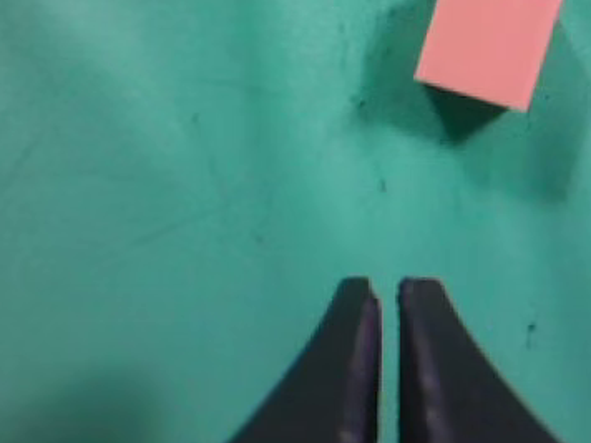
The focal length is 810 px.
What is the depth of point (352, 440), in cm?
7.6
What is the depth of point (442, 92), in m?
0.242
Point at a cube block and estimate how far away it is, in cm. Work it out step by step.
Position in the image: (487, 35)
Endpoints: (432, 19), (544, 53)
Size in the image = √((544 − 432)² + (53 − 19)²) = 117 px
Physical size ≈ 3.0 cm
Distance = focal length × physical size ÷ size in the image = 810 × 3.0 ÷ 117 = 20.8 cm
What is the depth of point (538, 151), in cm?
24.2
